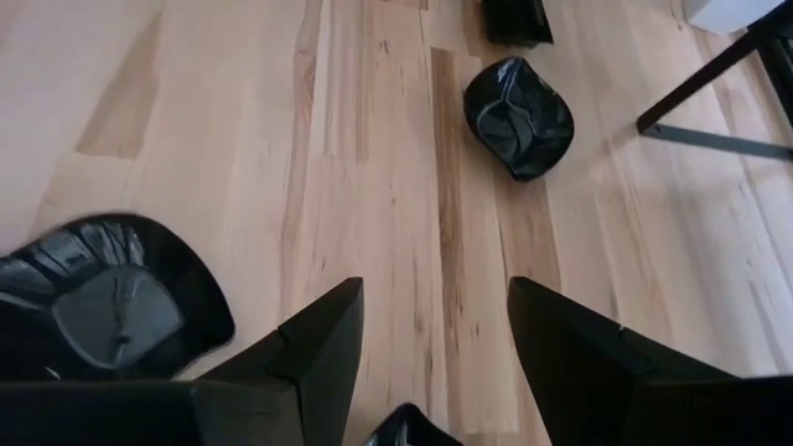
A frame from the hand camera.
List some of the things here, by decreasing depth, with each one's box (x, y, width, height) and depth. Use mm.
black plastic bowl: [463, 57, 112, 125], 289 mm
black metal stand: [636, 1, 157, 160], 261 mm
black plastic bowl: [0, 213, 235, 167], 197 mm

